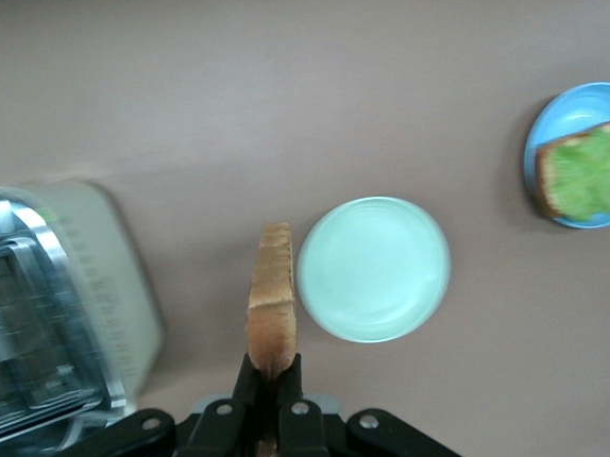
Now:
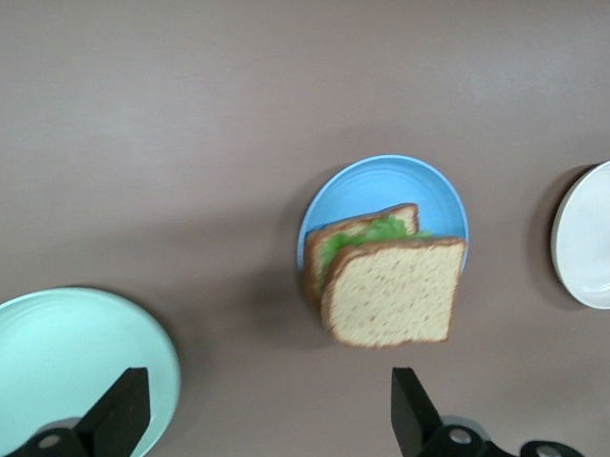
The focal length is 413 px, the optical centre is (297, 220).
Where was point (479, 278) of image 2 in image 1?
out of view
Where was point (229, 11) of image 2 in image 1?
out of view
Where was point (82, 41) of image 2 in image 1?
[373, 23]
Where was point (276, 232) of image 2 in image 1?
[504, 150]
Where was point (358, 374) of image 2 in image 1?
[569, 263]
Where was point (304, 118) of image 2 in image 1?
[522, 61]
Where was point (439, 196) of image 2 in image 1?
out of view
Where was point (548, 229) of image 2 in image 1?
out of view
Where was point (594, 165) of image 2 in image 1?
out of view
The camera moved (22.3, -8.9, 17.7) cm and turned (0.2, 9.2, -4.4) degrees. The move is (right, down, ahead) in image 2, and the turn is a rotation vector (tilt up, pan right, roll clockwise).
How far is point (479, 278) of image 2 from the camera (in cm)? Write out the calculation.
In image 1: out of view, so can't triangulate
Estimated depth ≈ 51.2 cm
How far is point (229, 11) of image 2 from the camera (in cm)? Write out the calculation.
In image 1: out of view, so can't triangulate
Estimated depth ≈ 39.3 cm
